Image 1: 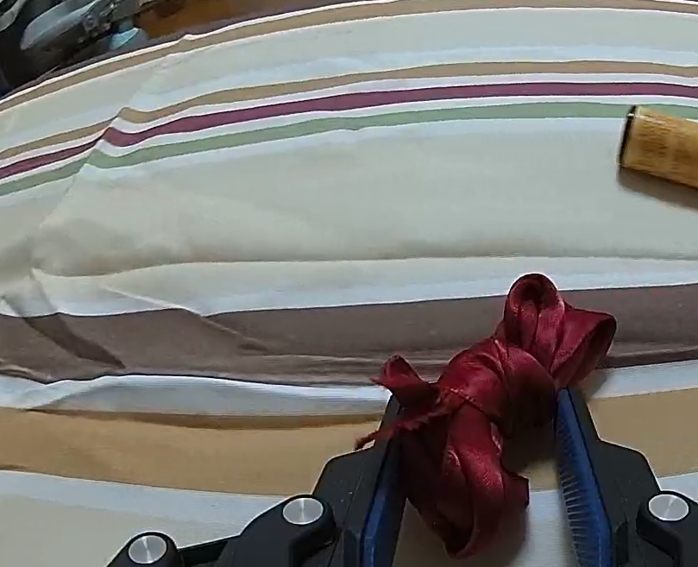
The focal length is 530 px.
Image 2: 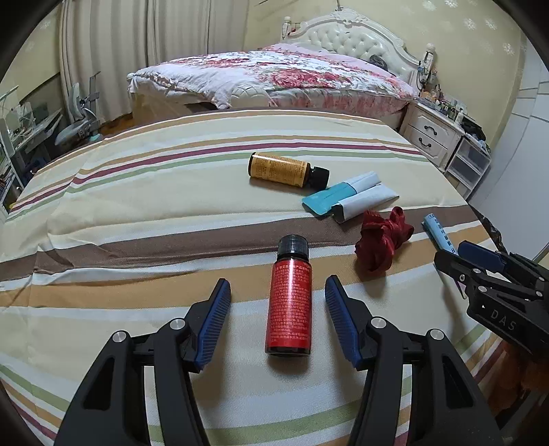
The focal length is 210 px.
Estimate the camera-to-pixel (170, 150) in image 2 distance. 217 millimetres
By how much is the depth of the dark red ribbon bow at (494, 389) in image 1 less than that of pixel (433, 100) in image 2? 1097 millimetres
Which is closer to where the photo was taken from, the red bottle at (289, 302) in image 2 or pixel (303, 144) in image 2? the red bottle at (289, 302) in image 2
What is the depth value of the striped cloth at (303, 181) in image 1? 197 millimetres
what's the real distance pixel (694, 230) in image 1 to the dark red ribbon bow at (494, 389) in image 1 100 millimetres
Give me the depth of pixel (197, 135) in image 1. 237 millimetres
